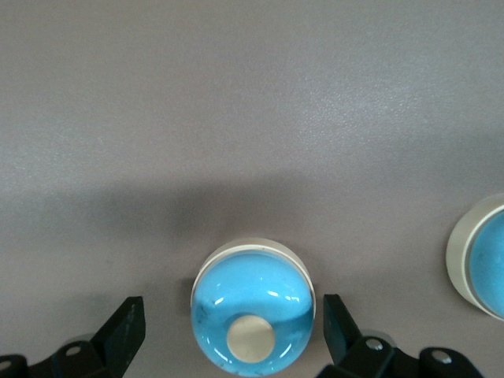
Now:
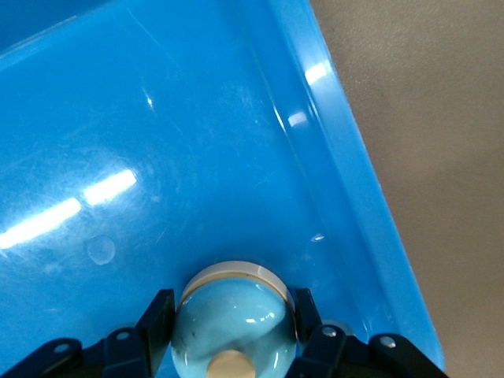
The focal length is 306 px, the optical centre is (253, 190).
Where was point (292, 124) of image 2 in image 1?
out of view
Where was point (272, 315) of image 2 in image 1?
moved
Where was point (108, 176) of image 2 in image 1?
out of view
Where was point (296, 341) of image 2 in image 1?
on the gripper
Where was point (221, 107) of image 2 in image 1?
out of view
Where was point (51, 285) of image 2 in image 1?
out of view
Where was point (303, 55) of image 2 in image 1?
out of view
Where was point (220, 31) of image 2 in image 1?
out of view
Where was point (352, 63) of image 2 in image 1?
out of view
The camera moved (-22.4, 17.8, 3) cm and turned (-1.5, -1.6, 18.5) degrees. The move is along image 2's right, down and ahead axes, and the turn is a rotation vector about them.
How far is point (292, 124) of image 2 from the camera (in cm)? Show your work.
In image 1: out of view, so can't triangulate
Estimated depth ≈ 14.4 cm
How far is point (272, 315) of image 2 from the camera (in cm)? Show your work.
In image 1: it moved, so can't triangulate
Estimated depth ≈ 13.1 cm
